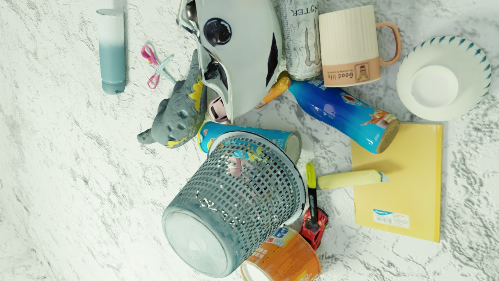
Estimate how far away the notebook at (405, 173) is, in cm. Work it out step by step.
Edges: (402, 122), (402, 235)
True size parallel to the image plane ≈ 18.9 cm
Apparent size = 235 − 122 = 113 px
Focal length ≈ 360 px
Distance from the camera = focal length × true size / apparent size = 360 × 18.9 / 113 = 60.2 cm
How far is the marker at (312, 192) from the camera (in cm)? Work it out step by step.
Edges: (310, 161), (315, 223)
True size parallel to the image plane ≈ 12.2 cm
Apparent size = √((315 − 310)² + (223 − 161)²) = 62 px
Distance from the camera = focal length × true size / apparent size = 360 × 12.2 / 62 = 70.8 cm
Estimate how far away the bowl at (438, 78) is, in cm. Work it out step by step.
Edges: (396, 78), (491, 78)
True size parallel to the image plane ≈ 12.8 cm
Apparent size = 491 − 396 = 95 px
Distance from the camera = focal length × true size / apparent size = 360 × 12.8 / 95 = 48.5 cm
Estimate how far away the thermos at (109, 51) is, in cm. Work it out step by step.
Edges: (109, 8), (115, 94)
True size parallel to the image plane ≈ 22.3 cm
Apparent size = √((115 − 109)² + (94 − 8)²) = 86 px
Distance from the camera = focal length × true size / apparent size = 360 × 22.3 / 86 = 93.3 cm
